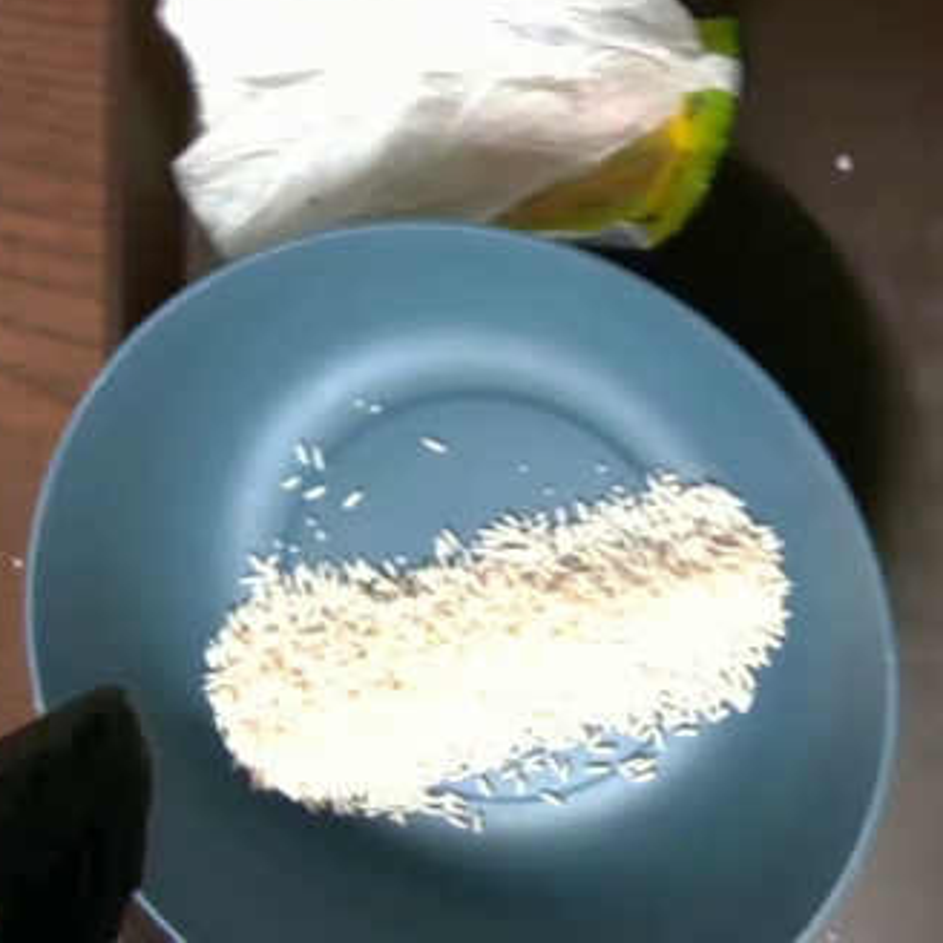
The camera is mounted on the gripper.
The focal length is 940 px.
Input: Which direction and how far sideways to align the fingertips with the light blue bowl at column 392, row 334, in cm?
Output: 5.1cm left, approximately.
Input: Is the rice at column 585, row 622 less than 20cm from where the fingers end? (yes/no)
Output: yes
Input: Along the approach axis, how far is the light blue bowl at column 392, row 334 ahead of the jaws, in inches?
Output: 5.8in in the pointing direction.
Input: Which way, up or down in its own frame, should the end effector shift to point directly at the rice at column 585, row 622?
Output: You'd move down.
